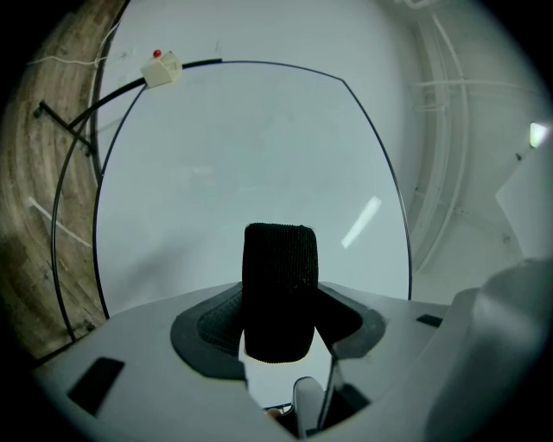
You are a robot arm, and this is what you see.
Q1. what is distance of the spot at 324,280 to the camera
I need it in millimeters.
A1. 241

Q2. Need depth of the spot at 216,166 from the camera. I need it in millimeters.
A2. 233

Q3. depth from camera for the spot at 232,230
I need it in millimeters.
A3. 223

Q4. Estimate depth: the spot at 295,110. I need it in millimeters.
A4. 297

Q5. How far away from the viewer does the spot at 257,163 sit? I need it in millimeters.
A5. 250

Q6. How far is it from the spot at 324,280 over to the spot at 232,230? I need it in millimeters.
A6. 203

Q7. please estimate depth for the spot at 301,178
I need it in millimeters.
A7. 265

